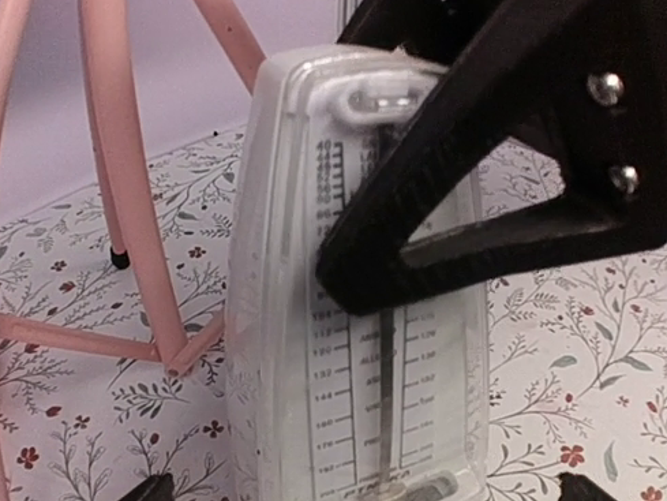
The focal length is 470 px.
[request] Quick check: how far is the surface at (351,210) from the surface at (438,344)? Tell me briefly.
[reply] roughly 4.9 centimetres
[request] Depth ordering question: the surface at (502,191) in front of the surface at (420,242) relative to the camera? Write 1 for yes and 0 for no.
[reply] 0
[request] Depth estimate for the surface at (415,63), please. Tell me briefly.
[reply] Somewhere near 9.0 centimetres.
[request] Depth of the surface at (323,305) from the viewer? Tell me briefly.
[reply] Around 10.1 centimetres.
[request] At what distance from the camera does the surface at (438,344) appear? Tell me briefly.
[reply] About 11.6 centimetres.
